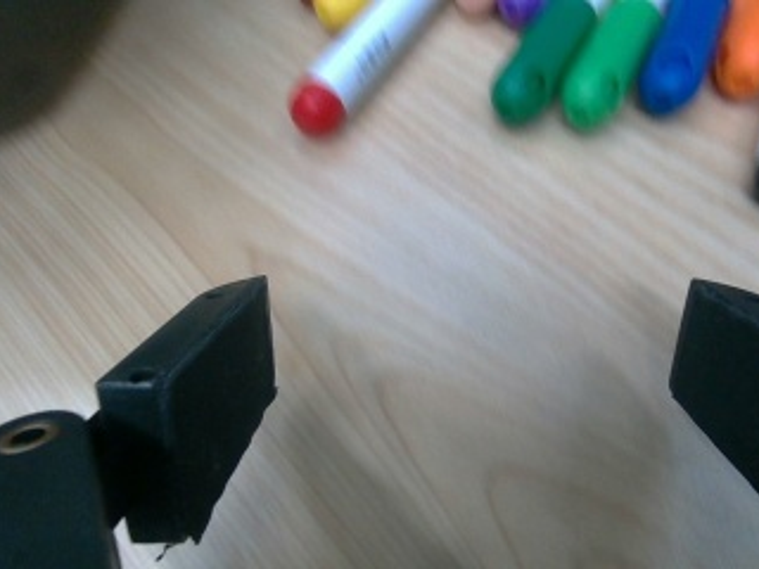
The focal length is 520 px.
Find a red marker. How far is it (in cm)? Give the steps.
Pixel: (349, 67)
Endpoints: (339, 38), (382, 75)
Size in the image = √((382 - 339)² + (75 - 38)²) = 57 px
Actual size ≈ 1.6 cm
Distance from the camera = focal length × actual size / size in the image = 520 × 1.6 / 57 = 14.6 cm
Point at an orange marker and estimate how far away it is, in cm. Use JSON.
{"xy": [755, 36], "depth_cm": 14.2}
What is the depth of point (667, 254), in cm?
12.5
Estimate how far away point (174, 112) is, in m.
0.154
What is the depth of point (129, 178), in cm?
14.2
